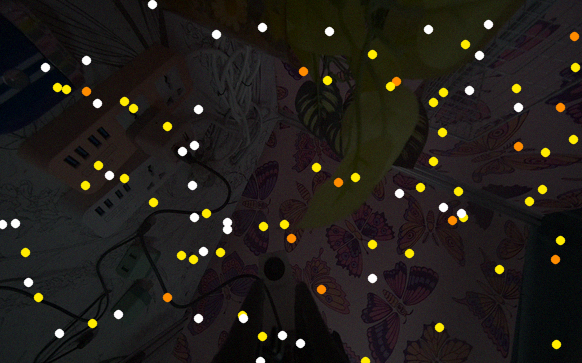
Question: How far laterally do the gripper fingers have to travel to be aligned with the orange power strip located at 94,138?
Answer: Left: 16.1 centimetres.

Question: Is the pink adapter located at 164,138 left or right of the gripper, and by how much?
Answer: Left: 11.0 centimetres.

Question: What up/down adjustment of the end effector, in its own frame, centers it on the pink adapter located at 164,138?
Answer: Up: 3.2 centimetres.

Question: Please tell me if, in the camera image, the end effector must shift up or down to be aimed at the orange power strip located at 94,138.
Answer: Up.

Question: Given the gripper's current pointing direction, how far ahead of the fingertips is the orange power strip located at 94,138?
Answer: About 10.9 centimetres.

